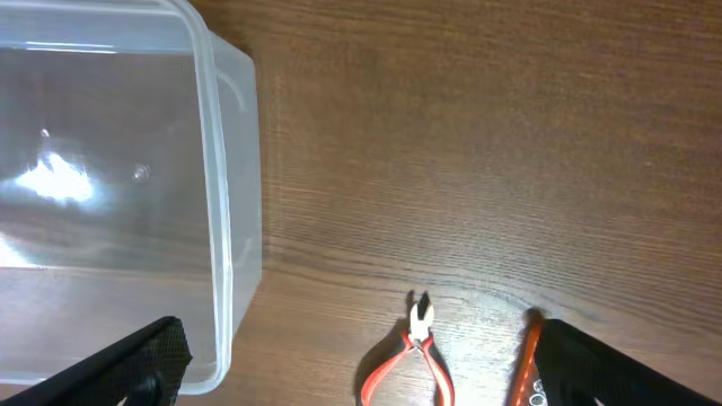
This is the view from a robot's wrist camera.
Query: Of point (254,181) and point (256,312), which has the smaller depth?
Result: point (254,181)
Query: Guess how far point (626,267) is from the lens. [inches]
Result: 10.3
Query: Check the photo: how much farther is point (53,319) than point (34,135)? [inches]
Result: 1.6
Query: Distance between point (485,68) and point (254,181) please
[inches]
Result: 6.5
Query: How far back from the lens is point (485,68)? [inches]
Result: 9.1
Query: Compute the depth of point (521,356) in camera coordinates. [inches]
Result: 11.2
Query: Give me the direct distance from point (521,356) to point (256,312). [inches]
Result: 8.3
